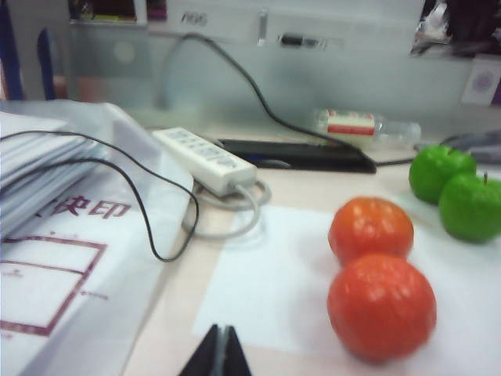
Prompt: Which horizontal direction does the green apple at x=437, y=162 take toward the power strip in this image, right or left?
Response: left

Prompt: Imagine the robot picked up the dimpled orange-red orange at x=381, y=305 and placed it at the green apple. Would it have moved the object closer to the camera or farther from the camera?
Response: farther

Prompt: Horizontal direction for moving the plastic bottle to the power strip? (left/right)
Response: left

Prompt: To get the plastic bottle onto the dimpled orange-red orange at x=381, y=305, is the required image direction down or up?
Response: down

